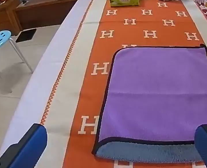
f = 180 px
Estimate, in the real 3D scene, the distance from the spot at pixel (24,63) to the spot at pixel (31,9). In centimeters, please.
84.1
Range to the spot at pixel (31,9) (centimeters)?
211.2
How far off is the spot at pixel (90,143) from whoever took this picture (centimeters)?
34.8
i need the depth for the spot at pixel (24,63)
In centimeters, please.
181.8
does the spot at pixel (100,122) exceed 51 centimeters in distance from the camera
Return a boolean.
false
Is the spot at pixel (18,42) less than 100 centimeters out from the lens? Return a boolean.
false
